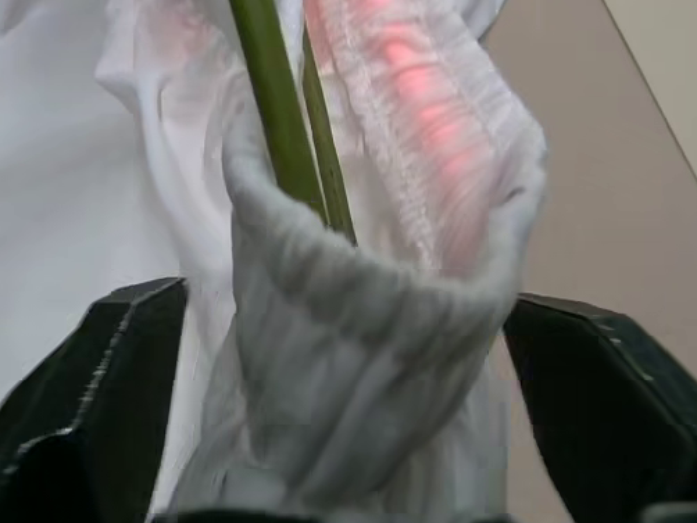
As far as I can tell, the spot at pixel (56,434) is 0.05 m from the camera.
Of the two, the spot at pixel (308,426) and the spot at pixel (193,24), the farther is the spot at pixel (193,24).
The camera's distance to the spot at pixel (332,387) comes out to 0.06 m.
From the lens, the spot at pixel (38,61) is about 0.19 m away.
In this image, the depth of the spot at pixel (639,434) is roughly 0.07 m.
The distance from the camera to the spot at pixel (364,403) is 0.06 m.
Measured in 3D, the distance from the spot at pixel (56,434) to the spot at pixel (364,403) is 0.03 m.
